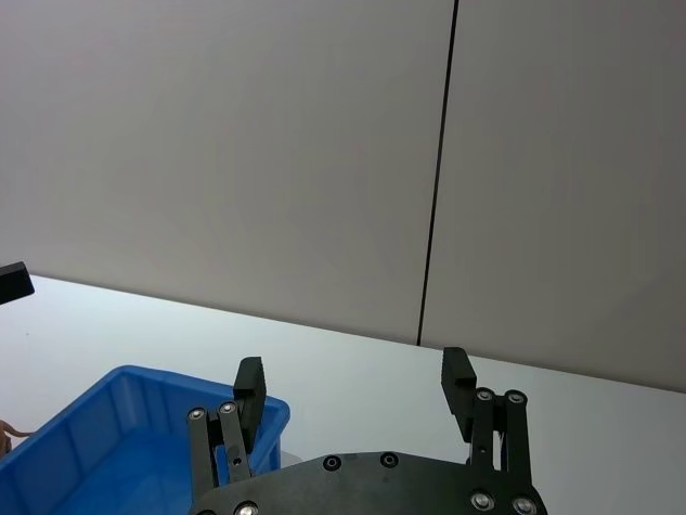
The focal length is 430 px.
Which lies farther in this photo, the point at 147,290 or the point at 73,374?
the point at 147,290

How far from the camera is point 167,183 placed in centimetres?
60.8

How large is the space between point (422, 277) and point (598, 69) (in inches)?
11.28

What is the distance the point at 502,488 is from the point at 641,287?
0.47m

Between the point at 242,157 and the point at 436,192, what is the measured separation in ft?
0.83

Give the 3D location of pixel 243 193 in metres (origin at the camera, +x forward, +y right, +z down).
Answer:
(0.578, -0.135, -0.087)

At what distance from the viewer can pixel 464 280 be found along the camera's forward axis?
0.53m

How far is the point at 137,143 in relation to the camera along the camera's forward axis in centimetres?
59.7

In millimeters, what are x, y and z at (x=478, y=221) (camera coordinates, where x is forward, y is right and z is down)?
(498, 158, -42)

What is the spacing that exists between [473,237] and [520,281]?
78 mm

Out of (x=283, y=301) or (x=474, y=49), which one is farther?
(x=283, y=301)

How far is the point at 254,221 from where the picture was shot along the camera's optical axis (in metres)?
0.59

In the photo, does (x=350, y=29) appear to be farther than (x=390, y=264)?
No

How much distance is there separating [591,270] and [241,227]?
0.44m

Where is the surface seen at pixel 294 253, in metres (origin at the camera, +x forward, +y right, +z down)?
(0.588, -0.067, -0.006)

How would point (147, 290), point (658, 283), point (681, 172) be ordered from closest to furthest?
point (681, 172) < point (658, 283) < point (147, 290)

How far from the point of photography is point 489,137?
460 mm

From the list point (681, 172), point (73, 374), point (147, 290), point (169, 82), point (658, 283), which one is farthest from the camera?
point (147, 290)

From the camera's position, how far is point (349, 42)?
46.7 cm

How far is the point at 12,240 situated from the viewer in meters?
0.75

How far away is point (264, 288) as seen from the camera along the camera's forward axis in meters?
0.62

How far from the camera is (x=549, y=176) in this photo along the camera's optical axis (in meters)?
0.46

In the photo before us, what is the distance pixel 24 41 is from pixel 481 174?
0.64 m
